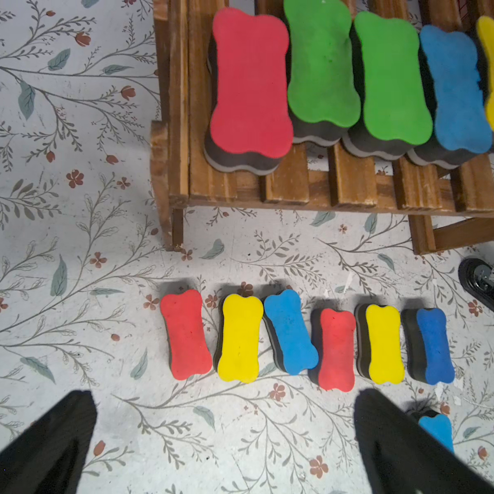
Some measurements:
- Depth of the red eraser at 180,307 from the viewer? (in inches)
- 9.7 inches, roughly.
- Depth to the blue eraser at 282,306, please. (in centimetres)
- Looks like 26.5 centimetres.
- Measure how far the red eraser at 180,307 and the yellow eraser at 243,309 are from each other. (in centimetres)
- I get 5.8 centimetres.
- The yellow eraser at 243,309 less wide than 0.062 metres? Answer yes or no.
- yes
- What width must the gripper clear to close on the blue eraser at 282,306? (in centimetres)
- Somewhere near 3.5 centimetres.
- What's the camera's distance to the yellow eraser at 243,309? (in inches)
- About 10.1 inches from the camera.
